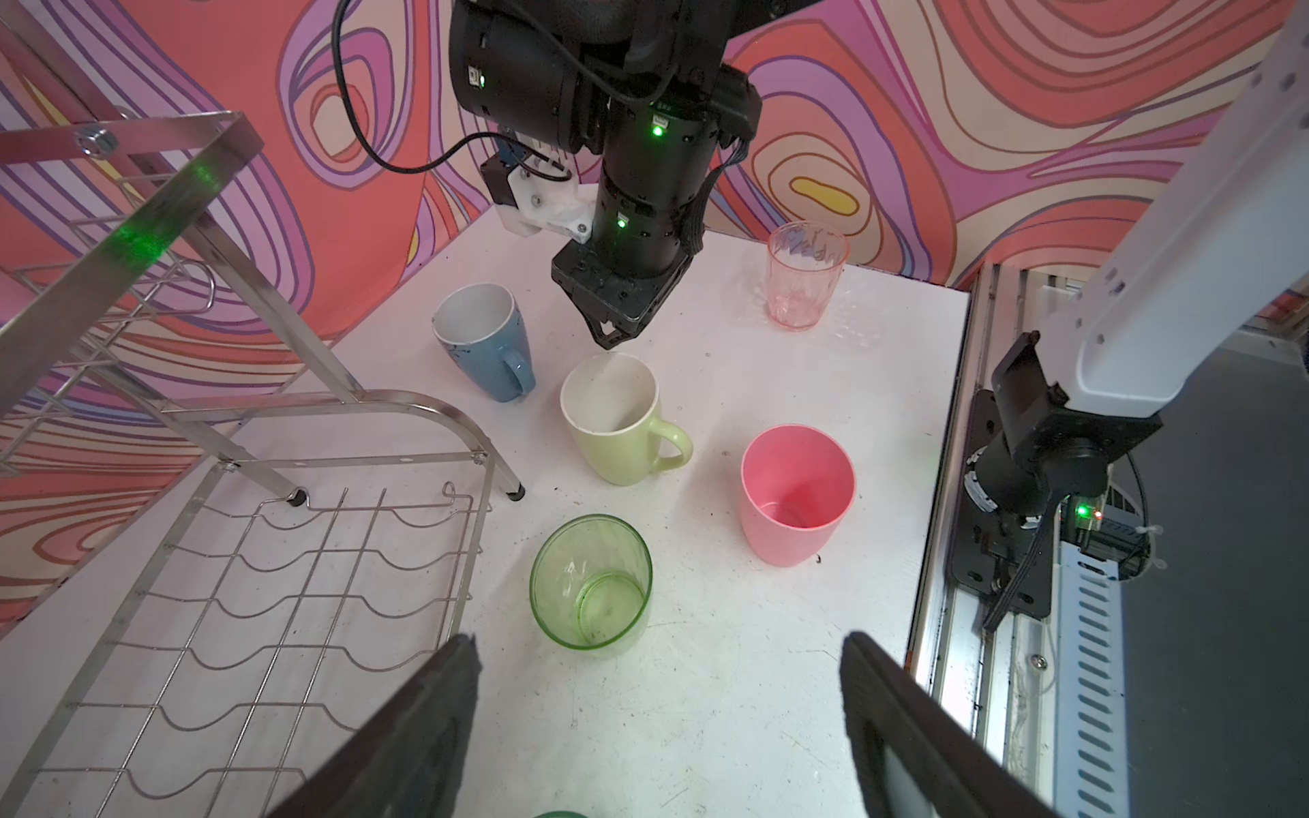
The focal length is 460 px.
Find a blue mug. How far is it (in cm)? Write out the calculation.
Location: (498, 339)
Edge pixels: (451, 358), (524, 327)
Apparent size = √((524 − 451)² + (358 − 327)²) = 79 px
Real size ≈ 7.4 cm
Depth = focal length × real size / apparent size = 460 × 7.4 / 79 = 43.1 cm
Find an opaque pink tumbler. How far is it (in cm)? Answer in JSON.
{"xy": [798, 470], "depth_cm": 37.8}
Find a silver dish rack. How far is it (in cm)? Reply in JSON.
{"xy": [288, 606], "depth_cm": 40.4}
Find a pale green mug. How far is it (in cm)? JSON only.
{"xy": [638, 427], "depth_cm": 37.3}
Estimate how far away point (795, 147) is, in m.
0.587
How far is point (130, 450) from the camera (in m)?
0.483
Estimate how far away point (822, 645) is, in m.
0.353
